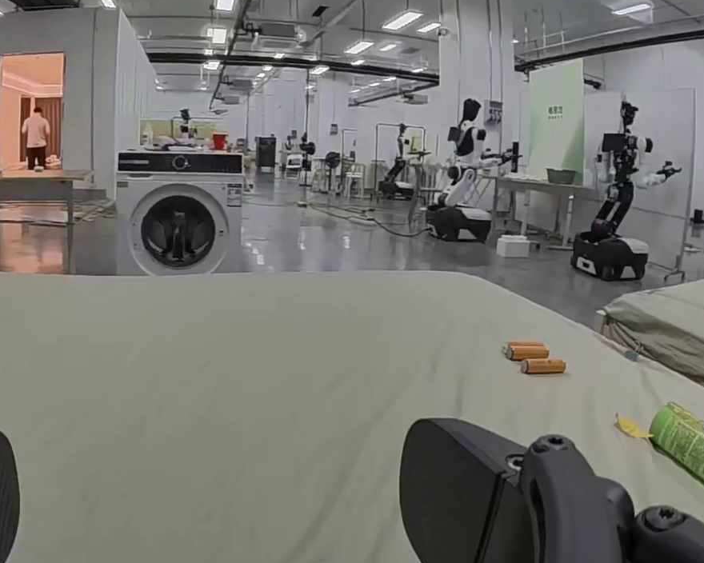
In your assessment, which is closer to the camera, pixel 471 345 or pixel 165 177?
pixel 471 345

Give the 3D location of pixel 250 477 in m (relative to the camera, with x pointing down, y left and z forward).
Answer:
(0.183, 0.083, 0.393)

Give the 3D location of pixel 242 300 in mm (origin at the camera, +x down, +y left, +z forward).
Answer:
(38, 208, 861)

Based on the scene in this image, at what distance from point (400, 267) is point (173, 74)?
5.954 meters

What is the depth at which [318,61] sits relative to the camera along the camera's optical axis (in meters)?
7.691

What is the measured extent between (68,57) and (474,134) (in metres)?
5.796

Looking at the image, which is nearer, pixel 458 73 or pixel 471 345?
pixel 471 345

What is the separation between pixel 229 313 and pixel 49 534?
54.1cm

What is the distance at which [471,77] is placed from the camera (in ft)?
21.896

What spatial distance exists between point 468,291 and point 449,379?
1.561ft

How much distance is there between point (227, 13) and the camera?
23.931 feet

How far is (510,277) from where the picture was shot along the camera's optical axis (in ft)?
12.103

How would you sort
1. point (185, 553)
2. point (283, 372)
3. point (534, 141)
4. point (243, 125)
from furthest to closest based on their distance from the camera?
point (243, 125), point (534, 141), point (283, 372), point (185, 553)

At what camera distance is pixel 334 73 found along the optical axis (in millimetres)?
7745

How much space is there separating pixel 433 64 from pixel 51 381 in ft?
30.320

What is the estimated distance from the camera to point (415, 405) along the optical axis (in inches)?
21.82

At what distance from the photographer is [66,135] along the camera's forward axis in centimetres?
557.2

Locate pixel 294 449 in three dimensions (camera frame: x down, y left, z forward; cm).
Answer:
(17.1, 5.0, 44.5)

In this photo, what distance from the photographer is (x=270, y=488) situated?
38.5 cm

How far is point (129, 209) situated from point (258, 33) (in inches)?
268.50

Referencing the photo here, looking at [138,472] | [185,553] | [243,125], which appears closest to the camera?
[185,553]

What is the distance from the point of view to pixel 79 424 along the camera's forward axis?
0.406m

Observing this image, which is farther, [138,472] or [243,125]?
[243,125]
